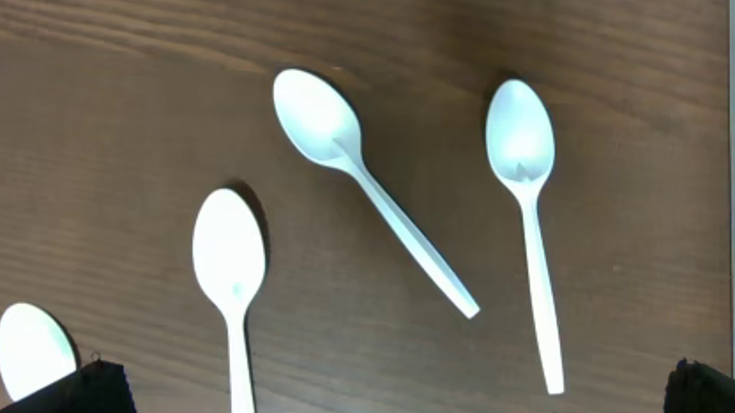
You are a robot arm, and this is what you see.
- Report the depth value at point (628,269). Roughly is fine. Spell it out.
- thirty-one centimetres
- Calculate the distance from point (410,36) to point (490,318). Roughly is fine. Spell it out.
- seventeen centimetres
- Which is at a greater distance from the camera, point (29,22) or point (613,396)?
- point (29,22)
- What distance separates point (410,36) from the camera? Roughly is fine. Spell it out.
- thirty-four centimetres
